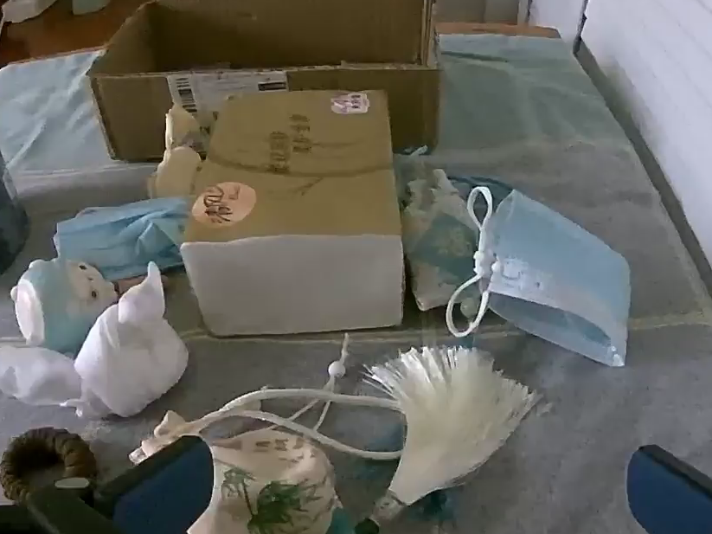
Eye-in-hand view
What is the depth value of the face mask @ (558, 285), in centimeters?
26.8 centimeters

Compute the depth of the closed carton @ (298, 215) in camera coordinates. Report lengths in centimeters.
26.7 centimeters

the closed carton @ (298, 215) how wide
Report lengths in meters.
0.091 meters

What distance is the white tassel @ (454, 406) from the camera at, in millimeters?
263 millimeters

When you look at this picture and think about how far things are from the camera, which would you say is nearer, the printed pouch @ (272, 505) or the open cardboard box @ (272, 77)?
The printed pouch

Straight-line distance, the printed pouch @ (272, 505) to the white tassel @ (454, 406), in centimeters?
9.2 centimeters

